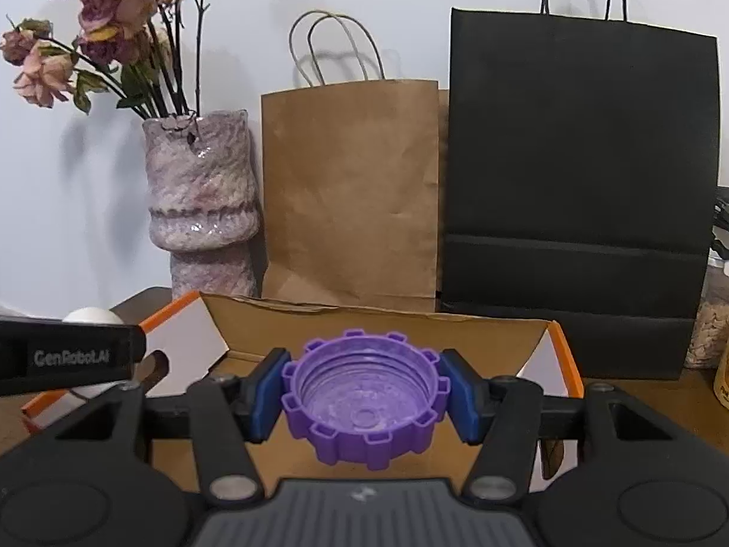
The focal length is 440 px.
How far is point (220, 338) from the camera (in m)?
0.415
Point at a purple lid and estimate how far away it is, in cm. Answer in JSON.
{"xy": [366, 398], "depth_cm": 12.8}
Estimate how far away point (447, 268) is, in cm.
39.0
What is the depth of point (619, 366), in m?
0.361
